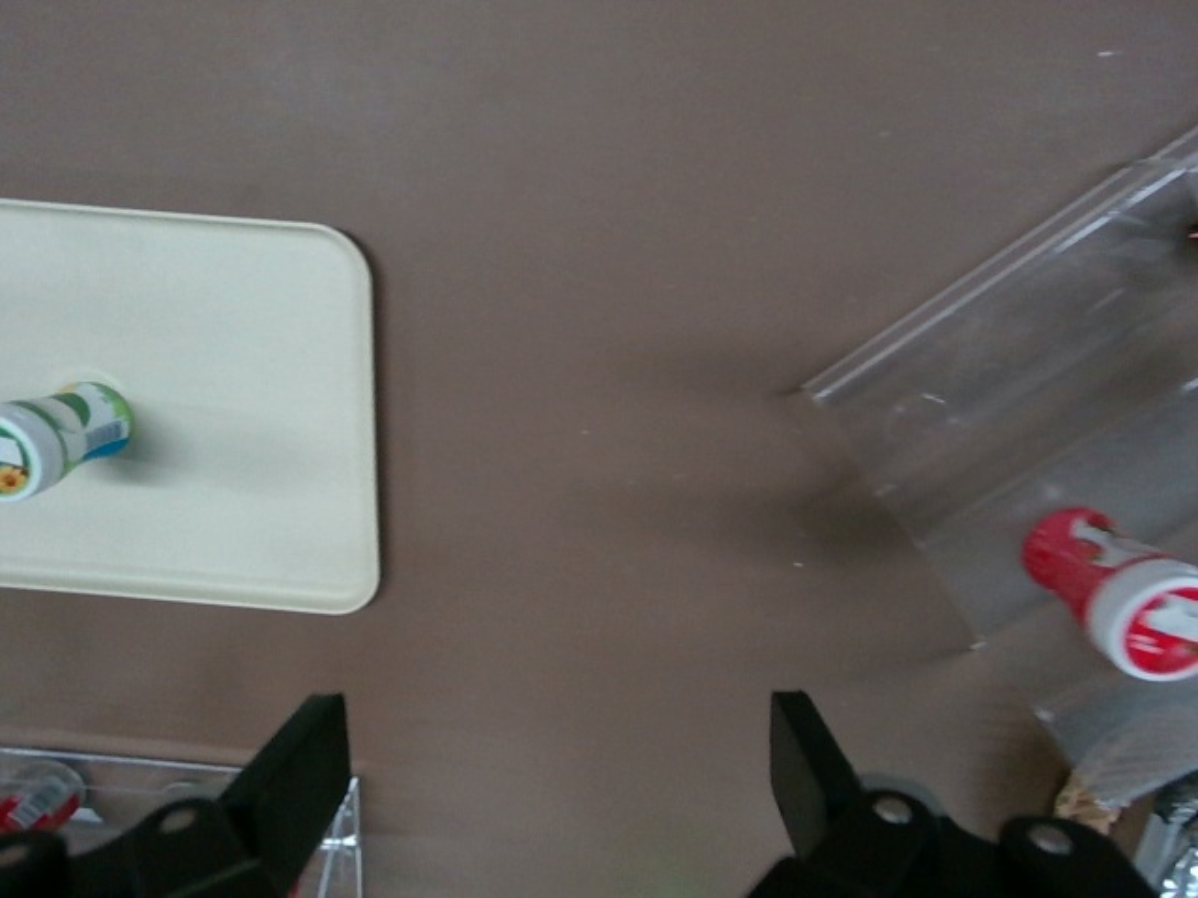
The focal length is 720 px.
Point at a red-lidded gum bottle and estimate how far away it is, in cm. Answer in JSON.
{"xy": [1120, 595], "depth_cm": 31.7}
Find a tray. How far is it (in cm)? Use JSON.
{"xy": [246, 337], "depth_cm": 45.9}
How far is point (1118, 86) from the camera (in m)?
0.40
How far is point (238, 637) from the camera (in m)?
0.53
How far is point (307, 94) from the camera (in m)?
0.41
